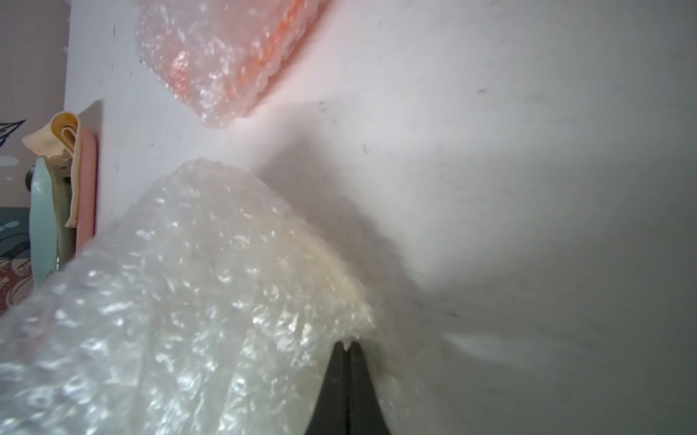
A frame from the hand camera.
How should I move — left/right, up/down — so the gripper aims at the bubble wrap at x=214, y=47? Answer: That's 5.8 cm left and 10.1 cm up.
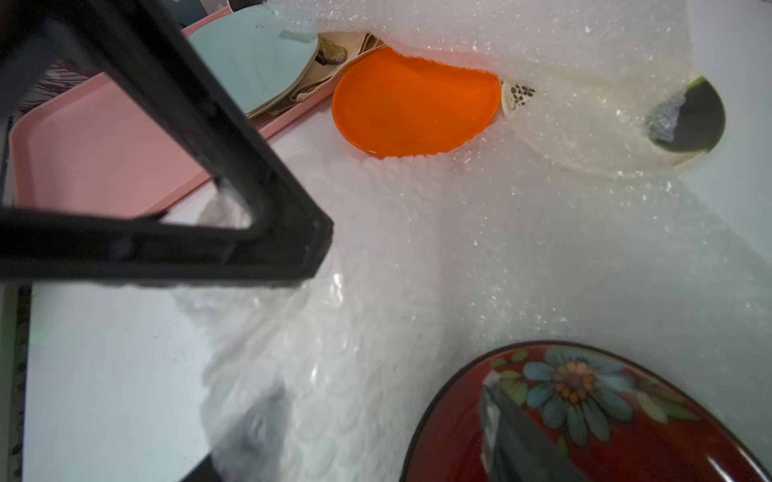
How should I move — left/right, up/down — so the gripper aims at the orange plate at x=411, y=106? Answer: That's 2.4 cm right and 7.8 cm up.
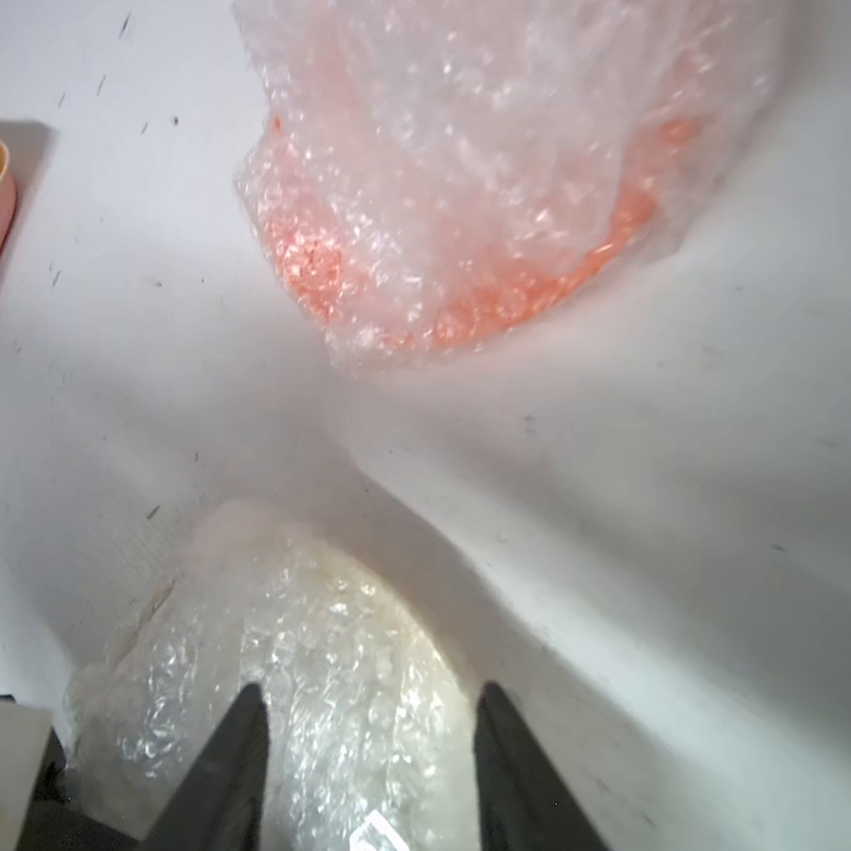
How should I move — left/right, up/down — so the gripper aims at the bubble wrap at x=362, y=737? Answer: That's 0.3 cm left and 5.3 cm down.
